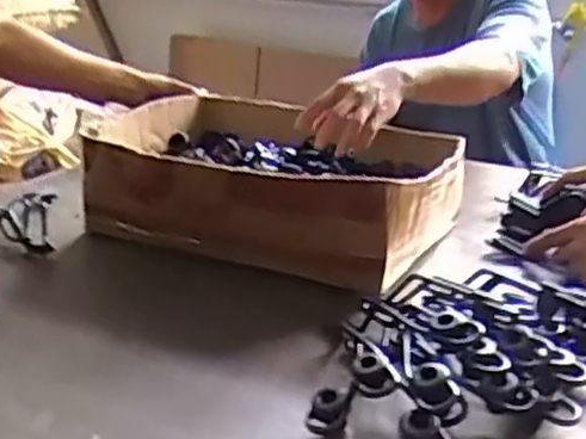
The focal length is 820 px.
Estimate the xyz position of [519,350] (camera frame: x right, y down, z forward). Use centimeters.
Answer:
(19.6, 11.3, 69.6)

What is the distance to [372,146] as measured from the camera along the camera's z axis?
1127mm

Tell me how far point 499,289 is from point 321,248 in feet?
0.638

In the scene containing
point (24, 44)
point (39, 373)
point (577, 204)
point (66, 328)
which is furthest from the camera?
point (24, 44)

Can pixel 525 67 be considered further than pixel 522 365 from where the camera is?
Yes

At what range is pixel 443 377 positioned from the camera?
2.142ft

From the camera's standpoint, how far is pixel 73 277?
41.39 inches

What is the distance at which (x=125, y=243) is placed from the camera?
1086 millimetres

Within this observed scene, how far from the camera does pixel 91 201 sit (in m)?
1.015

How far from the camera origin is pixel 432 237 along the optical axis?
1.047 m

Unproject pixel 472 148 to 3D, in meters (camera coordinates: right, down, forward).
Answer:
(0.302, -0.120, 1.364)

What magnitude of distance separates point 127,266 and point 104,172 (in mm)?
192

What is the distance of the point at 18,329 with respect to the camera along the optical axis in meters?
0.806

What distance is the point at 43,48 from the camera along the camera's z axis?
4.065ft

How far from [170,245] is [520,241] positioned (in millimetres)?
440

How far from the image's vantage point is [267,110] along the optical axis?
3.964 ft

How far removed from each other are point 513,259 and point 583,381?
1.100 feet

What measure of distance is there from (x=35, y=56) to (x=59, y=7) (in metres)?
1.140

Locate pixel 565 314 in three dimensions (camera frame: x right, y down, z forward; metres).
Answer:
(0.258, 0.090, 0.764)

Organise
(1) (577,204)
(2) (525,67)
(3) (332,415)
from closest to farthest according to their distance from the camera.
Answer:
(3) (332,415) < (1) (577,204) < (2) (525,67)

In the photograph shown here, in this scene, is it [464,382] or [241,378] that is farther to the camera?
[241,378]

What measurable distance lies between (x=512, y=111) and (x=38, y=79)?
80.2cm
